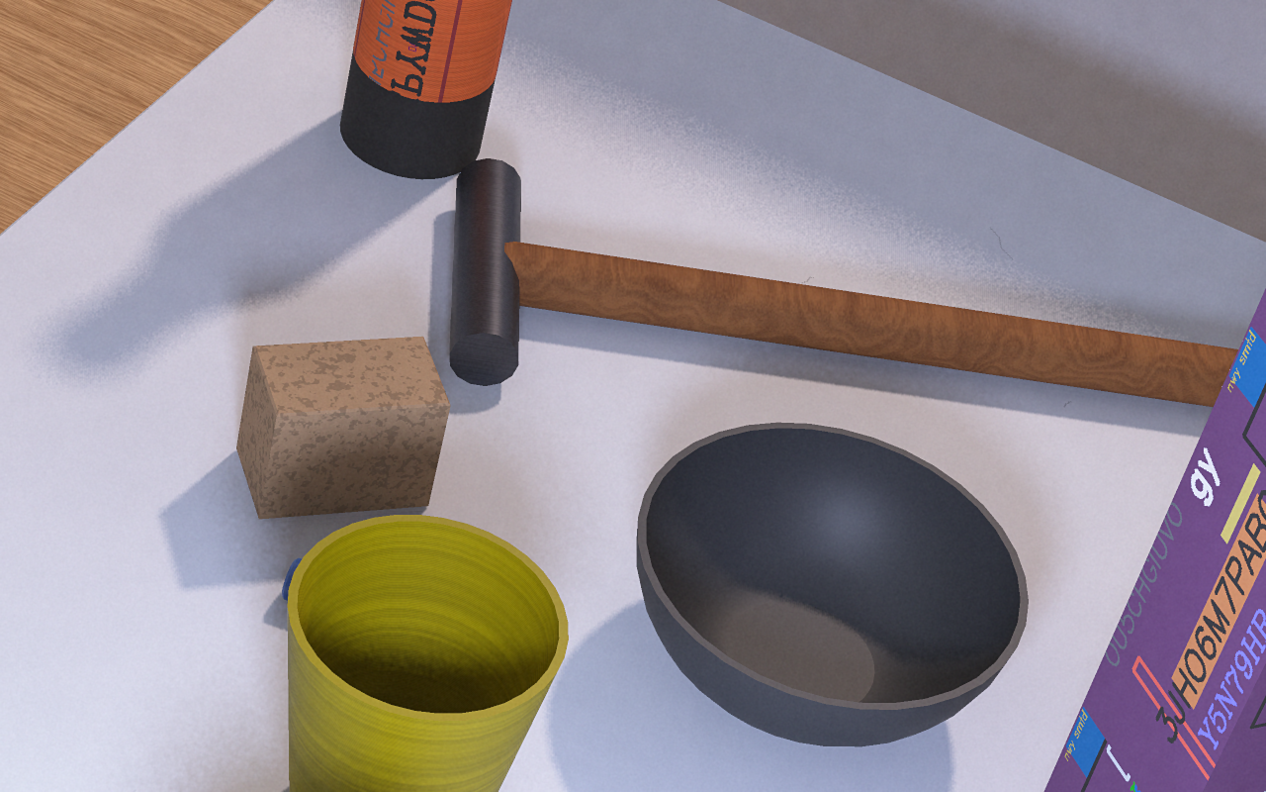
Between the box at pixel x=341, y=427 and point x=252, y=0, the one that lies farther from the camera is point x=252, y=0.
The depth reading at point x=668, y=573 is 108.8 cm.
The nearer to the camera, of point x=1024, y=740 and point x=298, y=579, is point x=298, y=579.
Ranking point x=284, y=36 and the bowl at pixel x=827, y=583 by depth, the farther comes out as point x=284, y=36.
